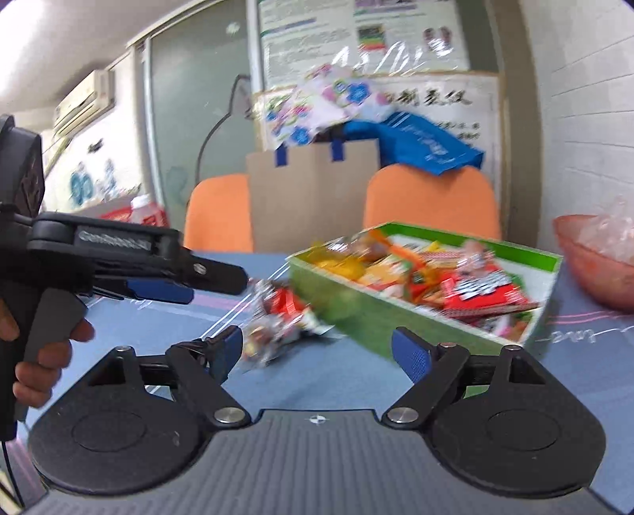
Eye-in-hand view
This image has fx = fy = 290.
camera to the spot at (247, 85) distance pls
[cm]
106.2
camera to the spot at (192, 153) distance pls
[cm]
127.1
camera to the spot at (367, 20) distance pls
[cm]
79.3
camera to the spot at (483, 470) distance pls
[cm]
3.6
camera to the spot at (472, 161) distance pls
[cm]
69.3
